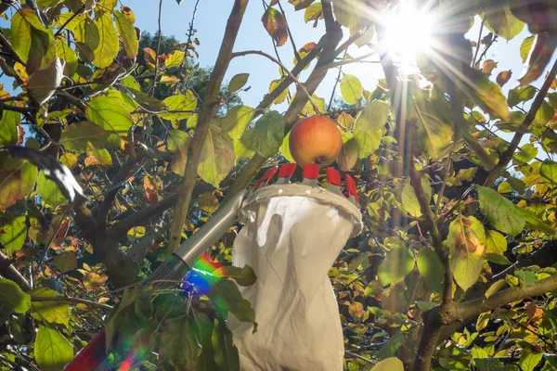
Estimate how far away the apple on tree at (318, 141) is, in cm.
84.0
